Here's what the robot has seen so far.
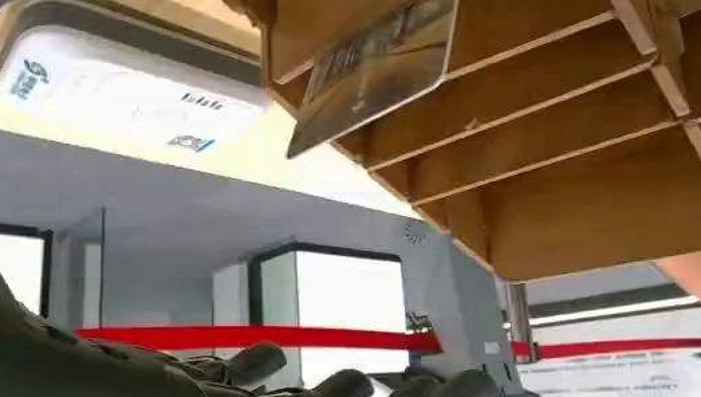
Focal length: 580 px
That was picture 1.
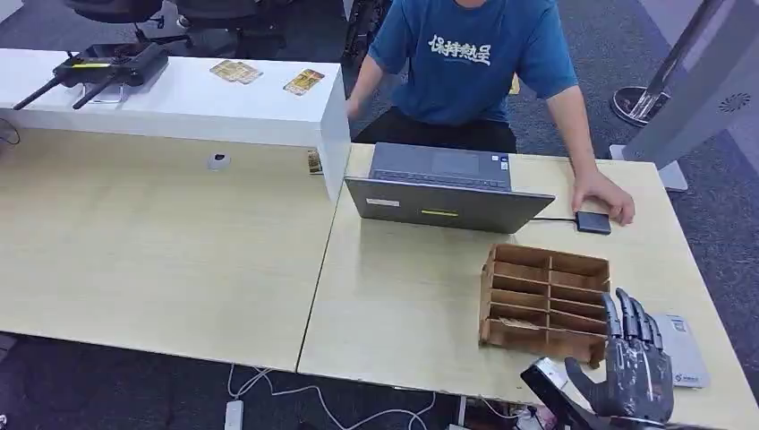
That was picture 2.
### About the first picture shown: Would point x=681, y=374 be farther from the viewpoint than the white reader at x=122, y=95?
yep

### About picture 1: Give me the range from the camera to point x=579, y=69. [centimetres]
17 cm

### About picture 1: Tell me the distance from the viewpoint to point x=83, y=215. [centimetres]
297 cm

